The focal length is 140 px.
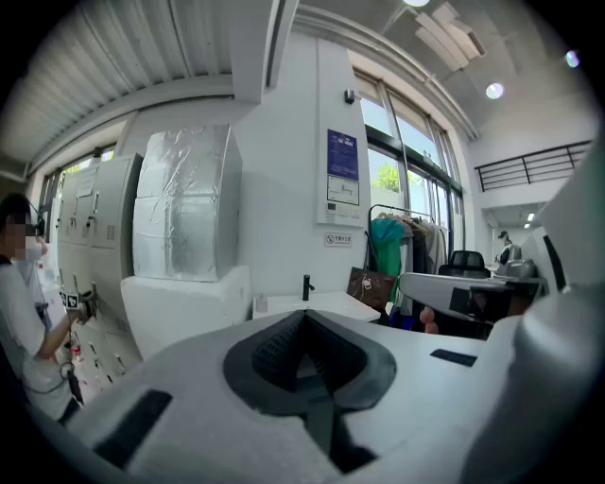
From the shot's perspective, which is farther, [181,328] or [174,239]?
[174,239]

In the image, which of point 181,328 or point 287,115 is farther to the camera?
point 287,115

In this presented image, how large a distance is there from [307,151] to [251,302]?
1.262m

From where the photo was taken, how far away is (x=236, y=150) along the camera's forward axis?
656 millimetres

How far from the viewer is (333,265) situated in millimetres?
1125

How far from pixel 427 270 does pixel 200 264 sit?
1724mm

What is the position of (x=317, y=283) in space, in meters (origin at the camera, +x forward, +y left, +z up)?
(1.081, -0.112, -0.333)

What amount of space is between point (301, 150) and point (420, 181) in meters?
2.271

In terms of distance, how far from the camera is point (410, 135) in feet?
6.251

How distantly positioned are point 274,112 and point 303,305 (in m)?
1.592

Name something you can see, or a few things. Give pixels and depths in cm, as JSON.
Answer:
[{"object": "bottle", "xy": [260, 305], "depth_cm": 75.7}]

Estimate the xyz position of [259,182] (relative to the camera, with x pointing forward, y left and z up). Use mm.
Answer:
(977, 316, 422)

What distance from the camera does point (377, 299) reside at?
1.005 metres

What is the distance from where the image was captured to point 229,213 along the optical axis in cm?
65.2

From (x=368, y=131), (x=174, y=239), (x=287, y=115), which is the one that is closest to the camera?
(x=174, y=239)

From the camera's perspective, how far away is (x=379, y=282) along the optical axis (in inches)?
40.74

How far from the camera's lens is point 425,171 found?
192.6 cm

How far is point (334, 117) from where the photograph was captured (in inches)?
44.42
